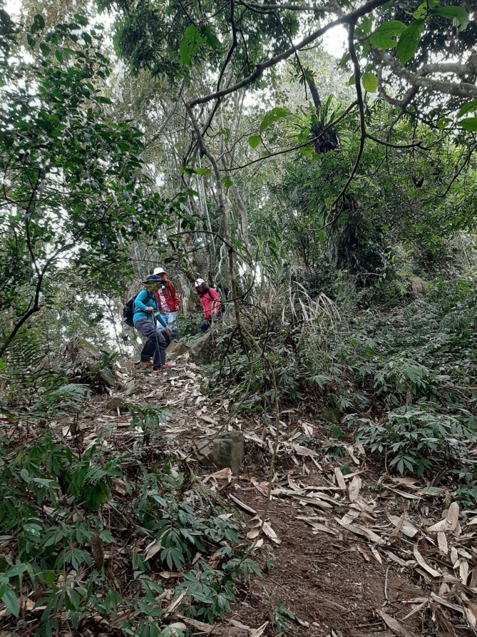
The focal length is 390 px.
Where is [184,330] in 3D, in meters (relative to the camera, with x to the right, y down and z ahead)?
(-1.27, 0.27, 9.19)

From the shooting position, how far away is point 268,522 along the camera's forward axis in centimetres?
269

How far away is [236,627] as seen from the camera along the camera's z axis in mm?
1818

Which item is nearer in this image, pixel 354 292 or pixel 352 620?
pixel 352 620

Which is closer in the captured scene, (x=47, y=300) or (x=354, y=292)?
(x=47, y=300)

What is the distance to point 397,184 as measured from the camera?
7.64 metres

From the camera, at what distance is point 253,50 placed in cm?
573

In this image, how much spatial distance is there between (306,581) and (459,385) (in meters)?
2.97

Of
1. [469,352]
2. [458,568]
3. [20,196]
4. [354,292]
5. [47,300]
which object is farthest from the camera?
[354,292]

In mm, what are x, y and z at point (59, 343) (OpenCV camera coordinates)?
(-2966, 406, 6445)

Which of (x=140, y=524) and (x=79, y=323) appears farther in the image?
(x=79, y=323)

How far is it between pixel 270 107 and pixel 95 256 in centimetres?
993

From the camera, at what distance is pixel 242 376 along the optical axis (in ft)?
15.6

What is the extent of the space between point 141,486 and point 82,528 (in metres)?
0.62

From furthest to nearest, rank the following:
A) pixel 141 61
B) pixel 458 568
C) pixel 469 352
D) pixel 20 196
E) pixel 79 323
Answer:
1. pixel 79 323
2. pixel 141 61
3. pixel 469 352
4. pixel 20 196
5. pixel 458 568

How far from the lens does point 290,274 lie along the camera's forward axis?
5.43m

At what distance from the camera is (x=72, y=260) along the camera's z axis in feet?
11.1

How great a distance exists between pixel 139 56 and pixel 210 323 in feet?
13.3

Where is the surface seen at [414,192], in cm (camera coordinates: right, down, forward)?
(305, -218, 675)

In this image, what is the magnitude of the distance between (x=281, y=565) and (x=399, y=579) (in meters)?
0.72

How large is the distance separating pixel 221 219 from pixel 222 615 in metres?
2.02

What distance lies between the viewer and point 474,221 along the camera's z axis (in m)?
6.61

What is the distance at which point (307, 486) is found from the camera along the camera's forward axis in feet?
10.5
